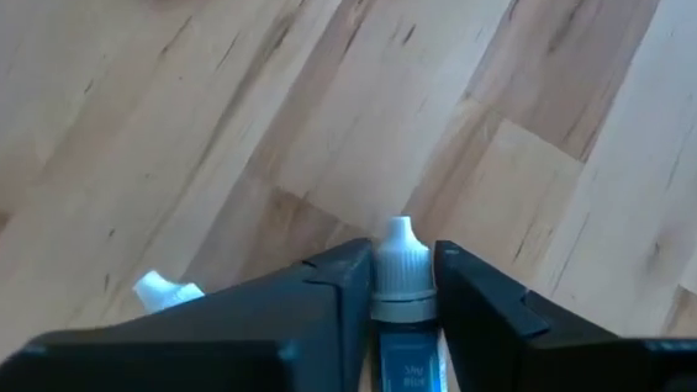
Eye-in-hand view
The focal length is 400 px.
### please estimate depth for the point at (117, 158)
103 mm

### How far into the scene is the small food coloring bottle at pixel (400, 310), counting from the camera?
89 mm

### Compute the depth of the point at (194, 83) in camera coordinates.
105 mm

